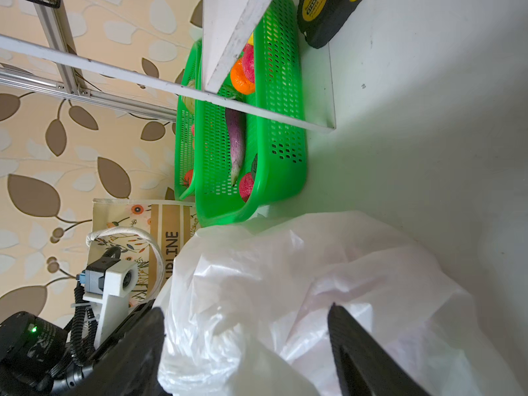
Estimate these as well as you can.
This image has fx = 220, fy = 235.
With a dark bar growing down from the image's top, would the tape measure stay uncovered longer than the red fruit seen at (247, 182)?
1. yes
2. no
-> 2. no
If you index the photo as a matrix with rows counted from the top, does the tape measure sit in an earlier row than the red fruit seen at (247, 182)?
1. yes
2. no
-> 1. yes
